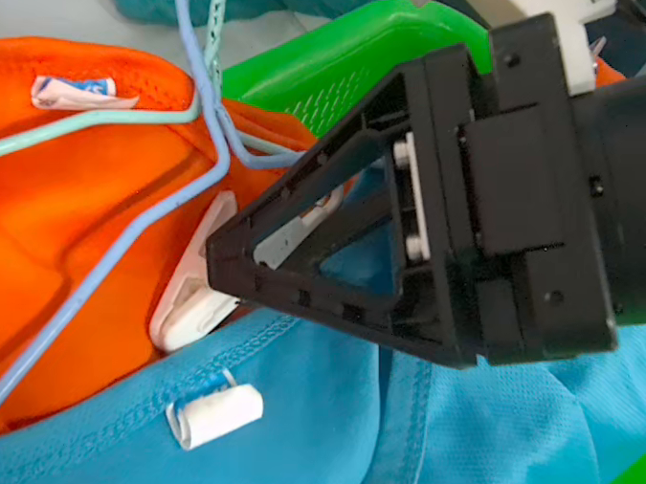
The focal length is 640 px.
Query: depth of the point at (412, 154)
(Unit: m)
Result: Around 0.139 m
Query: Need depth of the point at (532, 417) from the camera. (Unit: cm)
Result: Around 21.9 cm
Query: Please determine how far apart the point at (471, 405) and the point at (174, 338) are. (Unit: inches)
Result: Around 3.9 in
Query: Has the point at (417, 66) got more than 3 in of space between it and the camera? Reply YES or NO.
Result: YES
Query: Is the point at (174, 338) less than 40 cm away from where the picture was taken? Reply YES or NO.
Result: YES
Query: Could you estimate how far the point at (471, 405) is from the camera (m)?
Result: Around 0.214 m
